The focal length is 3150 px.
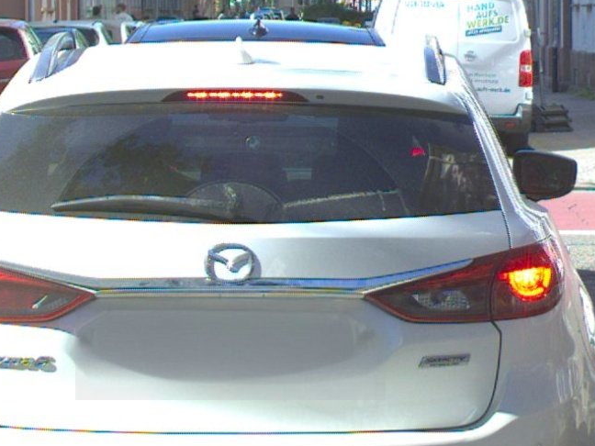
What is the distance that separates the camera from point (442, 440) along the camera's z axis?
7.32 meters

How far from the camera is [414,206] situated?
7352 millimetres

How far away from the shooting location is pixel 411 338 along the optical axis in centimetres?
725

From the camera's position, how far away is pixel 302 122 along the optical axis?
756 cm

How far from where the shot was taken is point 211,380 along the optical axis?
7.34 metres

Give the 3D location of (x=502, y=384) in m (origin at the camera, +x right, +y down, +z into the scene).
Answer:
(0.47, 0.37, 7.28)

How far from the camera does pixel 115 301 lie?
7251mm

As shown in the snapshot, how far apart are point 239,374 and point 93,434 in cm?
36

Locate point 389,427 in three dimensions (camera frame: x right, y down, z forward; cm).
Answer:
(21, 47, 727)

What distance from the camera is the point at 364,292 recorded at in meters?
7.21

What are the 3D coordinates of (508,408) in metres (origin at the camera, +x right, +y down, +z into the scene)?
(0.49, 0.43, 7.35)

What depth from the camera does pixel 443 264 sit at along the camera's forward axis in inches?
287

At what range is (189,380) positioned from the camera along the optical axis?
7.34 m
